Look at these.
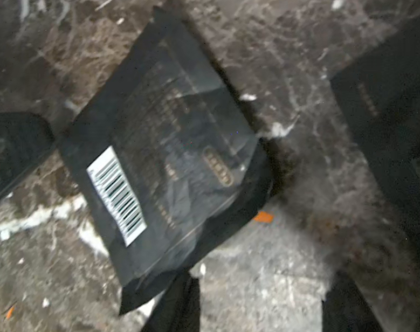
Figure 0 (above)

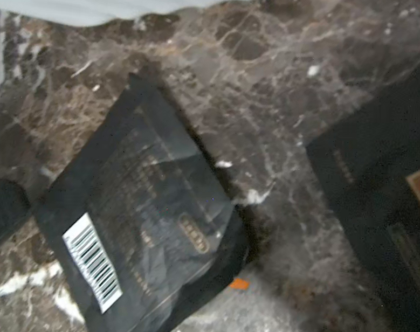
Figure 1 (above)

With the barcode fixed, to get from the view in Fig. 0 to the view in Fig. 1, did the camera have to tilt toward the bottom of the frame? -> no
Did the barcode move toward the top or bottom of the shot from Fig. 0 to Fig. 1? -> bottom
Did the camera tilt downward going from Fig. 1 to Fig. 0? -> yes
